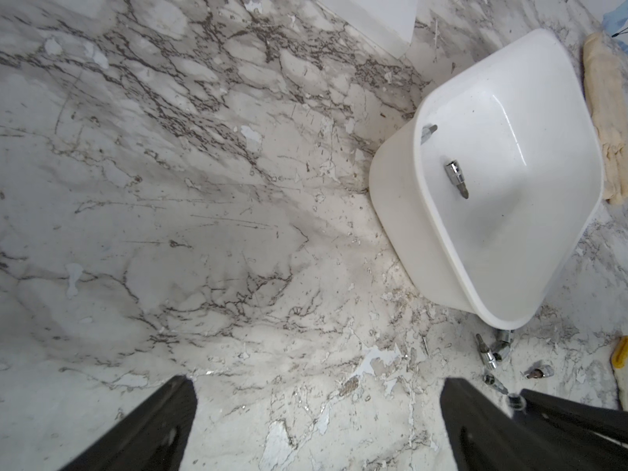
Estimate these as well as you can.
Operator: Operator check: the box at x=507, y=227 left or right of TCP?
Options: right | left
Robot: right
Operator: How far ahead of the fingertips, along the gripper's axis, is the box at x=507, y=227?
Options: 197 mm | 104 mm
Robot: 197 mm
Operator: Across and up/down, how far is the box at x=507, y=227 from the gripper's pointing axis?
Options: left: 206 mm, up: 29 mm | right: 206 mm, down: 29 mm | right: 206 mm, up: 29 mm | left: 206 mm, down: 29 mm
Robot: right: 206 mm, down: 29 mm
